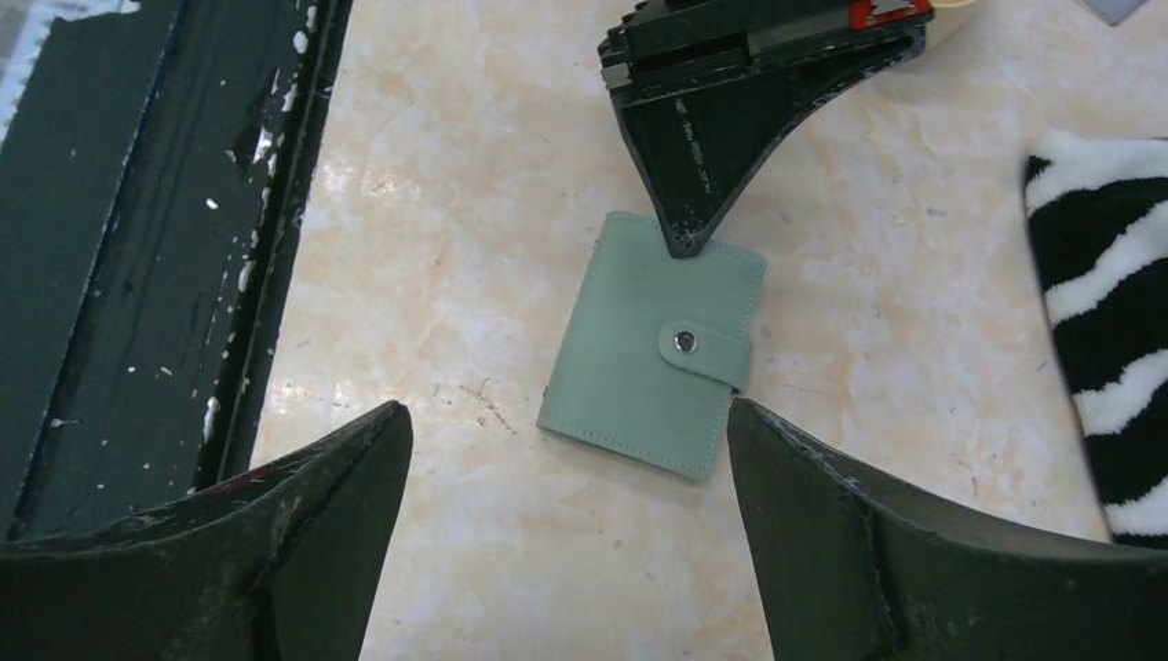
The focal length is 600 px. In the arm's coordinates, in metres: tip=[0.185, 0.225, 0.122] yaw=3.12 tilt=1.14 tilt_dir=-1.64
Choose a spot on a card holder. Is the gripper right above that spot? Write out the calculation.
Card holder: at (650, 371)
Spot straight below the gripper: (542, 452)
Offset right in the picture ≈ 0.044 m
Offset up in the picture ≈ 0.034 m
Picture right, in the arm's axes = (cos(yaw), sin(yaw)) = (cos(3.12), sin(3.12)) = (-1.000, 0.022)
Picture up, in the arm's axes = (-sin(yaw), cos(yaw)) = (-0.022, -1.000)
Move = offset right * picture right + offset up * picture up = 0.044 * (-1.000, 0.022) + 0.034 * (-0.022, -1.000) = (-0.045, -0.033) m
New position = tip + move = (0.185, 0.225) + (-0.045, -0.033) = (0.140, 0.192) m
Distance to move = sqrt((-0.045)^2 + (-0.033)^2) = 0.056 m
Lined up (within 0.02 m)? 0.056 >= 0.02, so no
